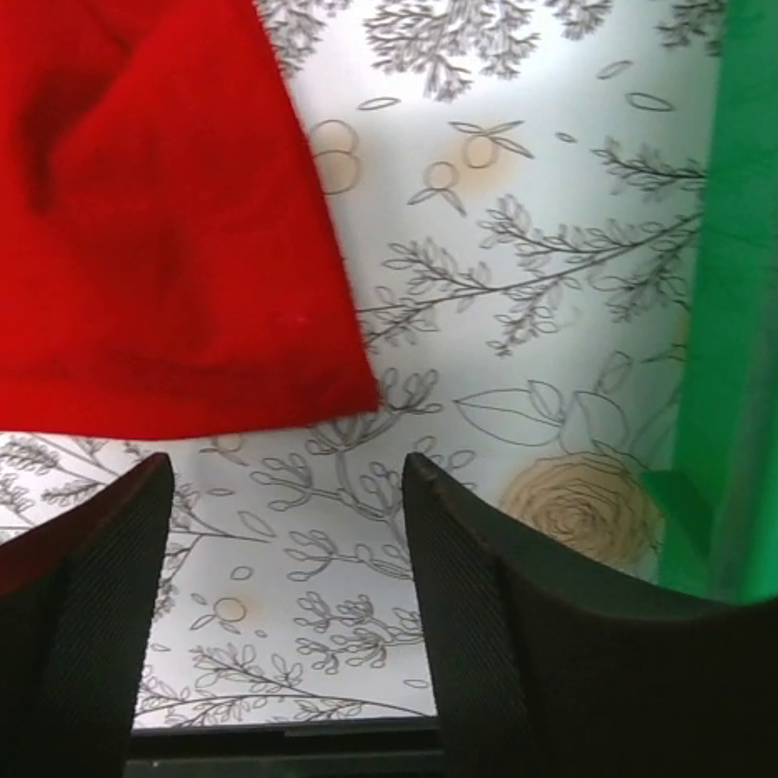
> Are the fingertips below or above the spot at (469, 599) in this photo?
above
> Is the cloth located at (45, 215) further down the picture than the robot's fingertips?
no
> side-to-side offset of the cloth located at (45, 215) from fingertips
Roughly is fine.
5cm left
